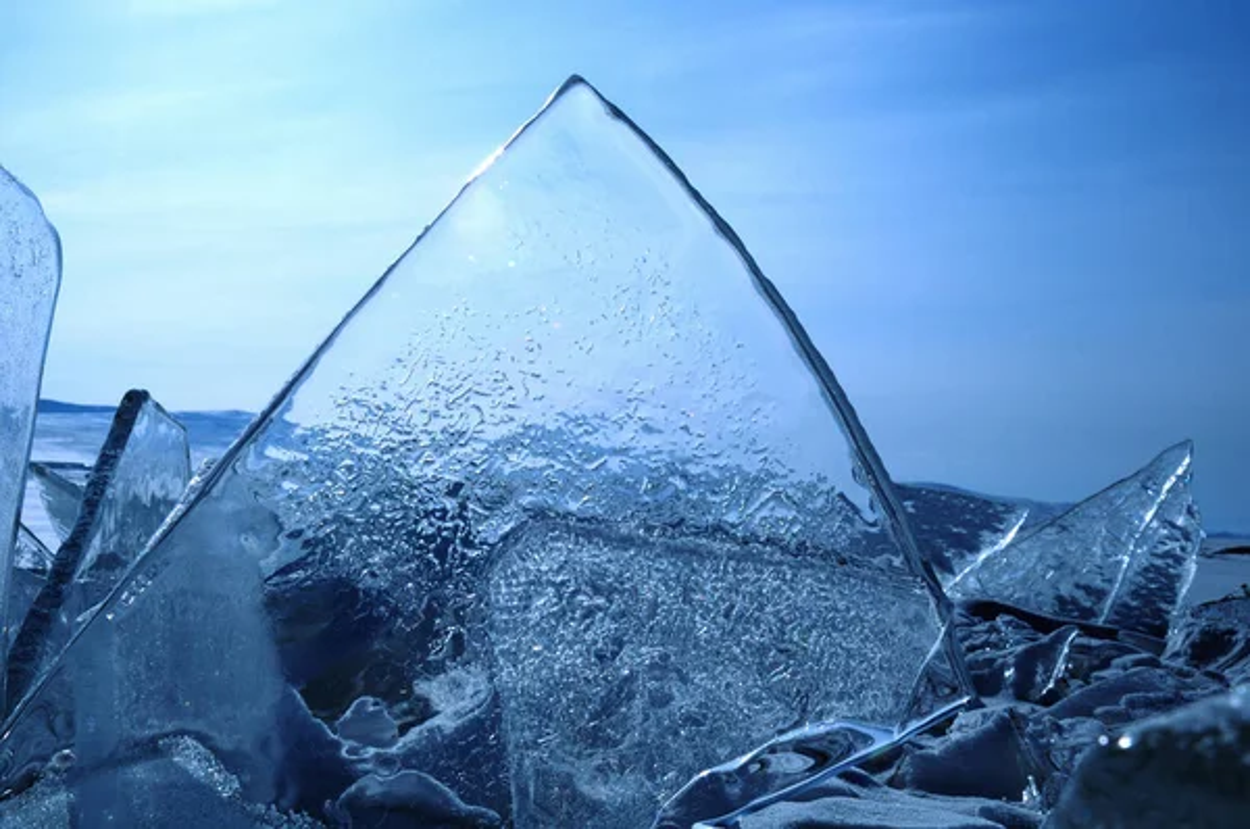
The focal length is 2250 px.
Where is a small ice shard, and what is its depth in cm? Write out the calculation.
Pixel: (1105, 555)
Endpoints: (957, 598), (1196, 515)
Span in the image = √((1196 - 957)² + (598 - 515)²) = 253 px
Real span ≈ 40.0 cm
Distance = focal length · real span / span in the image = 2250 · 40.0 / 253 = 355.7 cm
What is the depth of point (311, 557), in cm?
243.4
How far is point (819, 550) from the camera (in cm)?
244.3
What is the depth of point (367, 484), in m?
2.44
